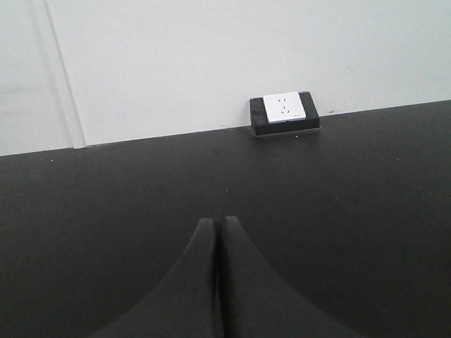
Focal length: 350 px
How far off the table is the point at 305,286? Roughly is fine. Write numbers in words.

zero millimetres

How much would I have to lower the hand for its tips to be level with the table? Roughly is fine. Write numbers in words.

one hundred eighty-two millimetres

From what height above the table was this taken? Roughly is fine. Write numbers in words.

two hundred fifty-two millimetres

